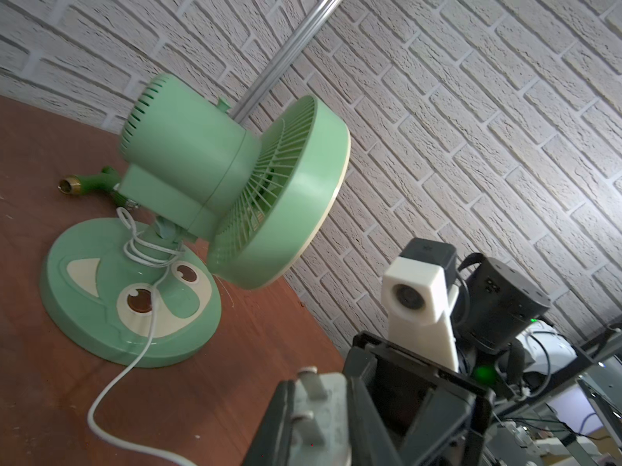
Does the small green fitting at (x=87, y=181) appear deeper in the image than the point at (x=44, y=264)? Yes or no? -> yes
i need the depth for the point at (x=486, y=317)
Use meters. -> Depth: 0.227 m.
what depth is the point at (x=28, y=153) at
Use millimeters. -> About 362 mm.
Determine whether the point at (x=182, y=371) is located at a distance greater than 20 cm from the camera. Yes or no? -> yes
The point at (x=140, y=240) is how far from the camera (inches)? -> It's roughly 12.6 in from the lens.
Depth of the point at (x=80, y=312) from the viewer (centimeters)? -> Roughly 26.2 cm.
